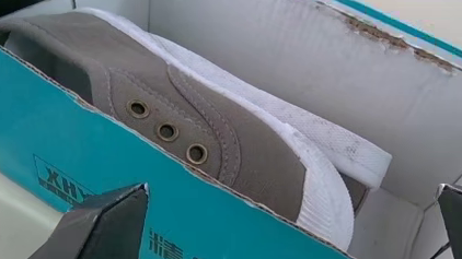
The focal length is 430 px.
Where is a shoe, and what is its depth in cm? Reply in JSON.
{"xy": [119, 70], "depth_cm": 17.8}
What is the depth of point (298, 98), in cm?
26.5
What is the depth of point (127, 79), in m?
0.178
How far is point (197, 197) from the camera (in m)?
0.146
